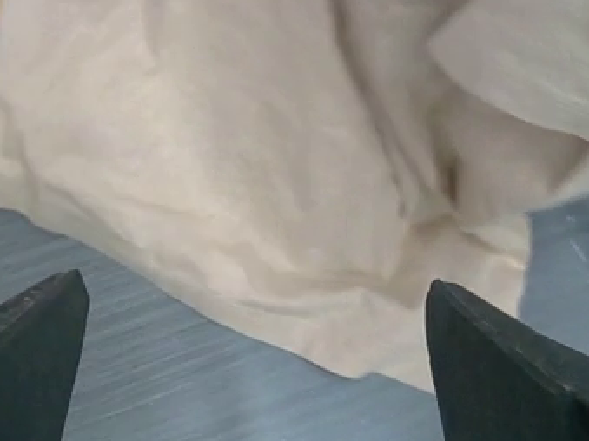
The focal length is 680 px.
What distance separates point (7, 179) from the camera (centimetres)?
42.5 centimetres.
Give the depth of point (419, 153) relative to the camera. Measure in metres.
I'd estimate 0.404 metres.
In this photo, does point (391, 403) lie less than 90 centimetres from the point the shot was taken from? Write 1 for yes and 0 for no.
1
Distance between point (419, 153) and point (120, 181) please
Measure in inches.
It comes to 7.3 inches.
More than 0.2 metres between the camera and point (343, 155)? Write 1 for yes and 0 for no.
1
